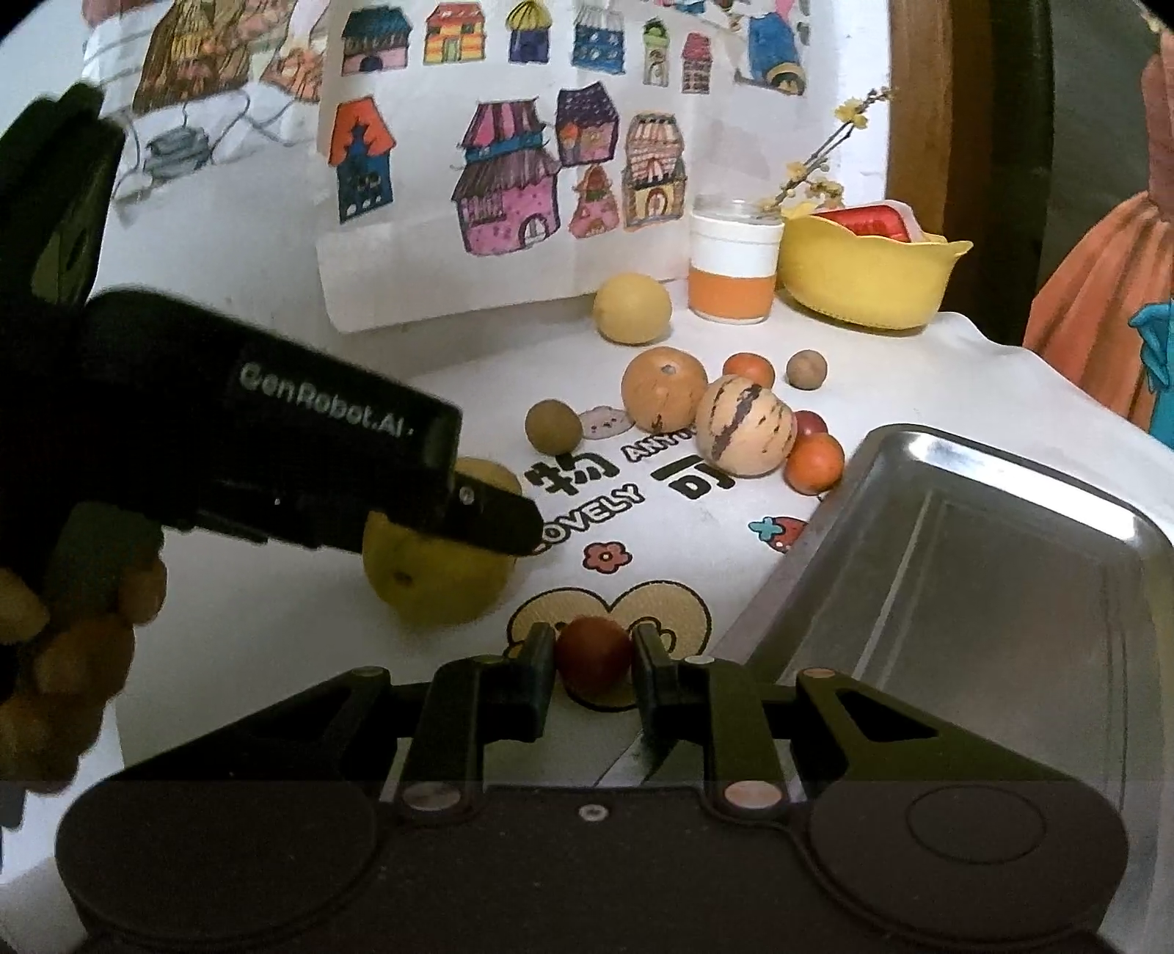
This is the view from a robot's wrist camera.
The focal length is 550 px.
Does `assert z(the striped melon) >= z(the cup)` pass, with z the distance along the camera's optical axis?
no
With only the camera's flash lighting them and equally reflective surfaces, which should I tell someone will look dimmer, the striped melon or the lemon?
the lemon
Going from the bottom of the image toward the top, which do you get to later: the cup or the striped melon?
the cup
